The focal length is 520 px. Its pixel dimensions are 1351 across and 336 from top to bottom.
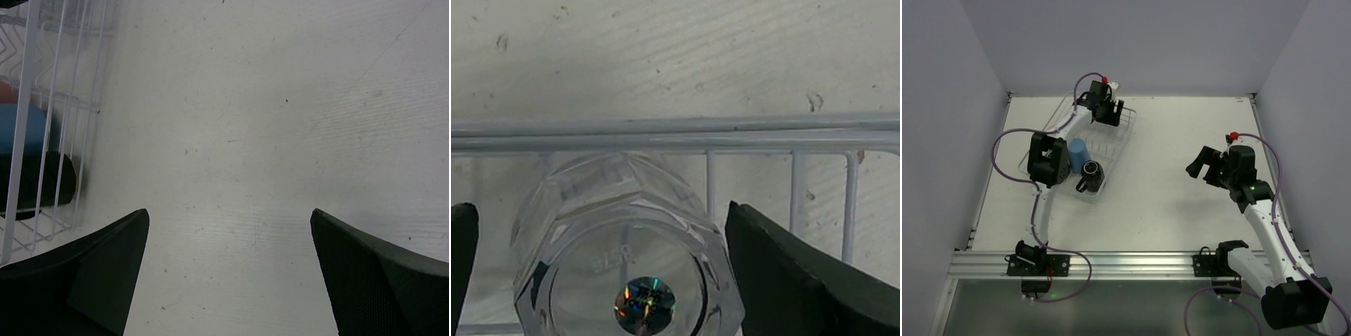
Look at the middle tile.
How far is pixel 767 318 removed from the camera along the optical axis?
0.369 feet

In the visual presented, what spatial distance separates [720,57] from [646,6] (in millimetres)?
33

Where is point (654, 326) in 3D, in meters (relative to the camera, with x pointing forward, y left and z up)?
(0.115, 0.005, -0.035)

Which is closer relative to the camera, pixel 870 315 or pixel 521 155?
pixel 870 315

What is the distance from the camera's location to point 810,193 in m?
0.21

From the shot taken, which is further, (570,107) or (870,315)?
(570,107)

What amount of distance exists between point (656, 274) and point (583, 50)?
10.2 centimetres

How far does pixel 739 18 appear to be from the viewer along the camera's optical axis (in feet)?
0.64

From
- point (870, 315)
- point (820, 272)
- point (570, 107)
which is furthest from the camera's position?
point (570, 107)

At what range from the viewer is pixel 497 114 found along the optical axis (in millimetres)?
185

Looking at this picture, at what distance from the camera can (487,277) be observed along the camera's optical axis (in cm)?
19.4

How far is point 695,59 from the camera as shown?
19.3 centimetres

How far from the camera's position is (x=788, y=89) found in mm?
200

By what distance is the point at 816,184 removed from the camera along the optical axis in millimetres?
208

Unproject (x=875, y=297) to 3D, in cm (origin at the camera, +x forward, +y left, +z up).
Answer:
(8.4, -3.1, -2.0)

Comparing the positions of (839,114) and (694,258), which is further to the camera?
(839,114)

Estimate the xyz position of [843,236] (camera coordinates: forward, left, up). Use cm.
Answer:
(21.3, -6.6, -2.7)

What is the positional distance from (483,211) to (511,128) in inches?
1.30

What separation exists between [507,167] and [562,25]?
0.06 metres

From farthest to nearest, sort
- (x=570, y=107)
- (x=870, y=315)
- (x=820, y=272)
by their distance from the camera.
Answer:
1. (x=570, y=107)
2. (x=820, y=272)
3. (x=870, y=315)

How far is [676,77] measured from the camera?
19.3 cm

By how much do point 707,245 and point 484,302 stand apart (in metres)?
0.12
